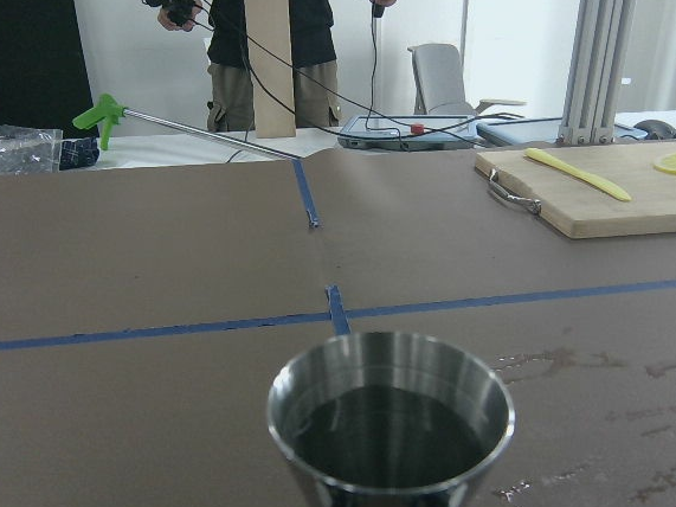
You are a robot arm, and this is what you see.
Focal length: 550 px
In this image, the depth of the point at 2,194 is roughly 24.4 in.
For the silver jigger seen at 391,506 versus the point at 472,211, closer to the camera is the silver jigger seen at 391,506.
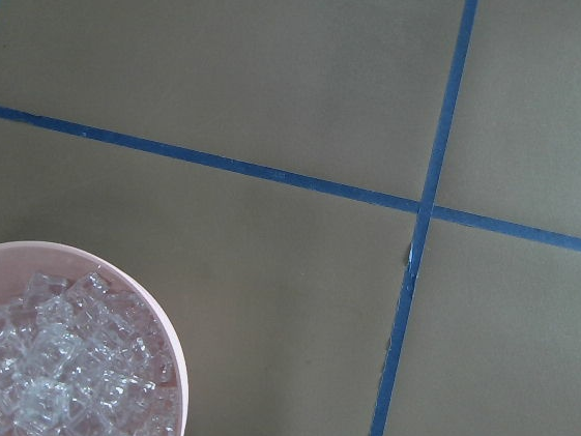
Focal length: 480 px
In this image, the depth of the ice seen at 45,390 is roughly 12.9 in.
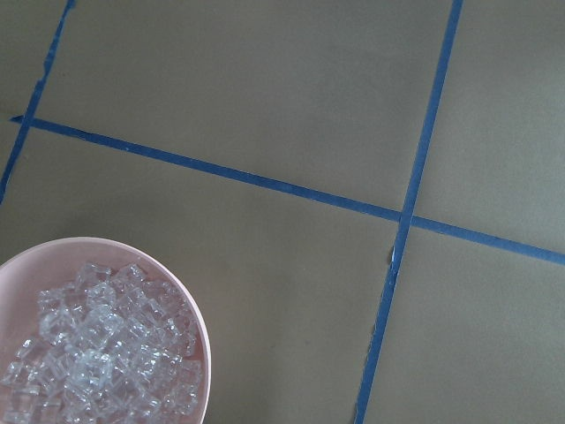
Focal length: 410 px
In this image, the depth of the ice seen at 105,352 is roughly 13.4 in.
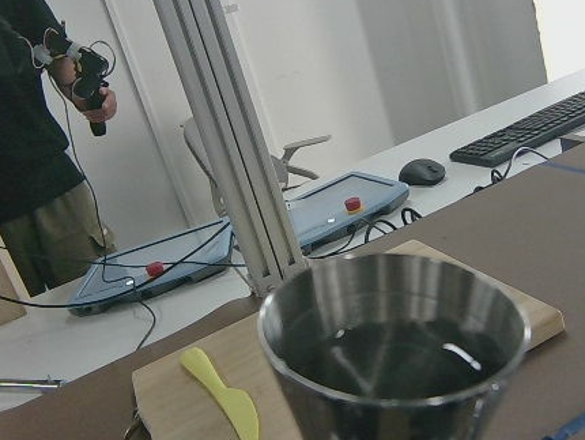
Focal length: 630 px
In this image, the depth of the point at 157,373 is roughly 24.1 in.
